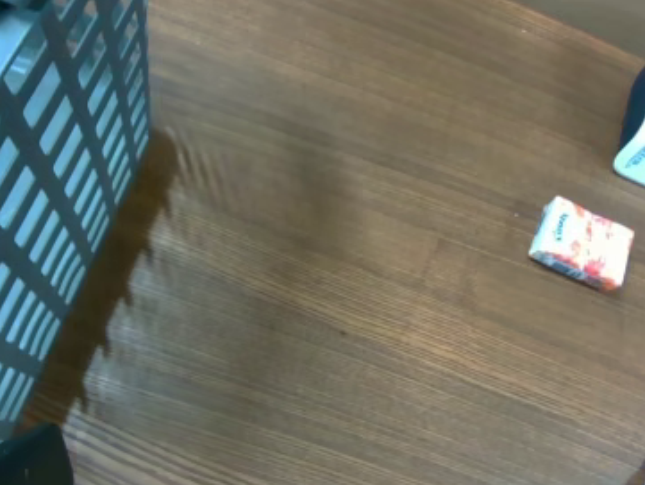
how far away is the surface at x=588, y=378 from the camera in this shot 44.3cm or so.
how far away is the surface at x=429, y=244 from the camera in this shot 46.8cm or so.
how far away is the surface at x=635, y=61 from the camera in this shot 56.9cm or so.
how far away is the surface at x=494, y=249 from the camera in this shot 47.4cm or so.
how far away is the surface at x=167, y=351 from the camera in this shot 41.4cm or so.
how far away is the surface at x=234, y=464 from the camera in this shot 39.3cm or so.
